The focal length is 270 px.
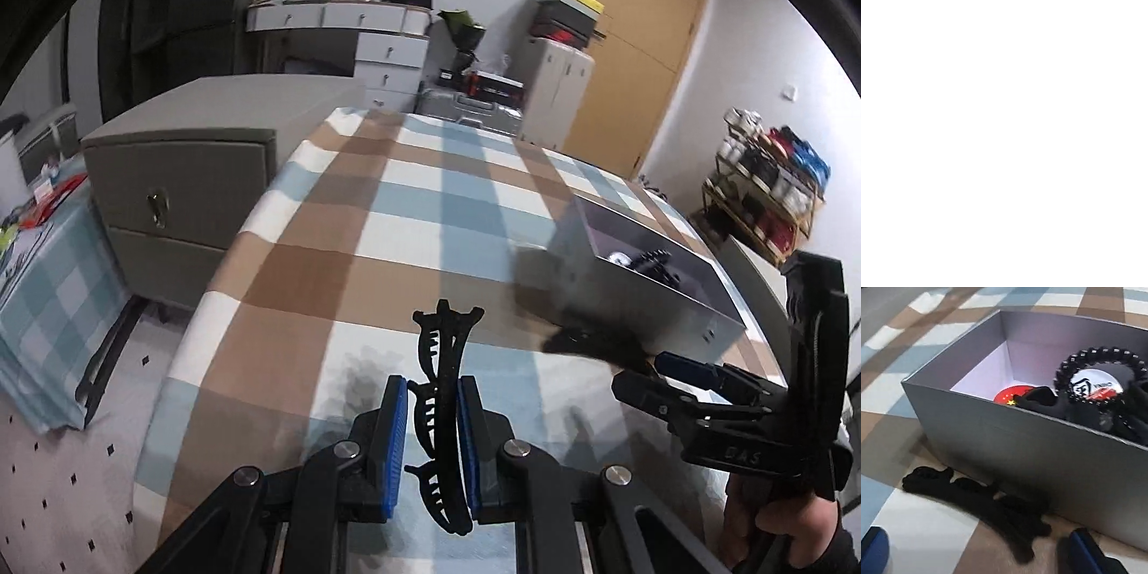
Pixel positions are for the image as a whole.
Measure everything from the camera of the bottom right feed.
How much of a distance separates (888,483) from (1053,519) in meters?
0.110

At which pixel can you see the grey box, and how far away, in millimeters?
(1082,478), 100 millimeters

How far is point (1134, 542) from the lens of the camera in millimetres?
111

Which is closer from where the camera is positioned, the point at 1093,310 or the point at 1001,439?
the point at 1001,439

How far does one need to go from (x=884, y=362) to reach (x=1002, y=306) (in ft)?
0.622

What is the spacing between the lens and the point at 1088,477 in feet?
0.321

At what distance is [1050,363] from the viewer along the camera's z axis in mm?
183

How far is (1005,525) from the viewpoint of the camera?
0.127 meters

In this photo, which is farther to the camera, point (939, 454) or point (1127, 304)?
point (1127, 304)

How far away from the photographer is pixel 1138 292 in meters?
0.375

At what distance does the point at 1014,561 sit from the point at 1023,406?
0.074m

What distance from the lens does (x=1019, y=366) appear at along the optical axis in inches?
7.92

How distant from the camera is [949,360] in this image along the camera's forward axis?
151 millimetres

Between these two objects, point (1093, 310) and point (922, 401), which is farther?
point (1093, 310)

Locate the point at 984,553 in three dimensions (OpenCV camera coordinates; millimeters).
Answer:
(-9, 61, 124)

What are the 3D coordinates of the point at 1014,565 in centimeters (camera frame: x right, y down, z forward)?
(0.6, 6.4, 11.8)

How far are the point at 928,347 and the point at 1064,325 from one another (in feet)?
0.676

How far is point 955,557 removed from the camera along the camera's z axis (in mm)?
124
